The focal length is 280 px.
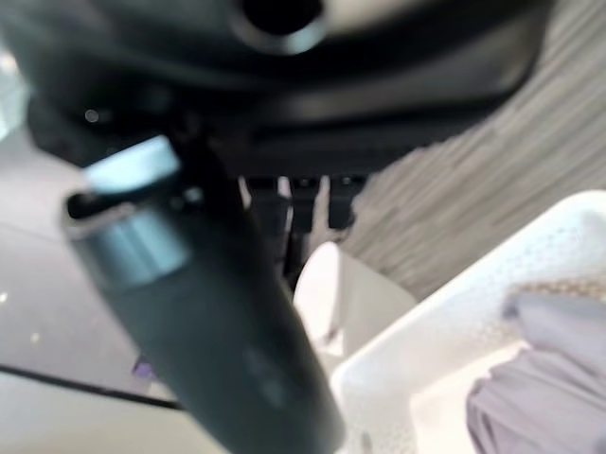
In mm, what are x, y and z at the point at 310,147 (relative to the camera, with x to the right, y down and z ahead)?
(3, -28, 89)

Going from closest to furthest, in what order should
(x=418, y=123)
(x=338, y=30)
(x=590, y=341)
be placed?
(x=338, y=30) → (x=418, y=123) → (x=590, y=341)

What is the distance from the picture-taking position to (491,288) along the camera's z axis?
0.981 ft

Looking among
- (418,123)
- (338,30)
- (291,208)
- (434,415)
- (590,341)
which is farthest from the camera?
(434,415)

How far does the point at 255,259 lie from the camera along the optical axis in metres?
0.082

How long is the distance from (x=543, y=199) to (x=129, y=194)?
100.5 cm

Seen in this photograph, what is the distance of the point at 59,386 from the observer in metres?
0.305

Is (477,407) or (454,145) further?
(454,145)

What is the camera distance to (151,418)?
0.322 meters

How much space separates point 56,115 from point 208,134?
34 millimetres

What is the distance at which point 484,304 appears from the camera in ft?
1.021

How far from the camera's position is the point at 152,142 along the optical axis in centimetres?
7.1

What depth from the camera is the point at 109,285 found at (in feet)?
0.226

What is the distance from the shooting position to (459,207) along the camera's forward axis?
1048 millimetres

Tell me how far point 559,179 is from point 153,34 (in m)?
1.017

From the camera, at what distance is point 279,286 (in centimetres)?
8.8

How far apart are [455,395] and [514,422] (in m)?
0.134

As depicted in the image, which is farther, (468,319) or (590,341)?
(468,319)

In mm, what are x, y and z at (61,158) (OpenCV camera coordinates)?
(-61, -20, 73)

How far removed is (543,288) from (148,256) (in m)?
0.345

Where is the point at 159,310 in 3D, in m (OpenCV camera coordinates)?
(-0.035, 0.018, 0.070)

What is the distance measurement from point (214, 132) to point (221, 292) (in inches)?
1.70

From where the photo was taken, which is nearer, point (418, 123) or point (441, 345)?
point (418, 123)
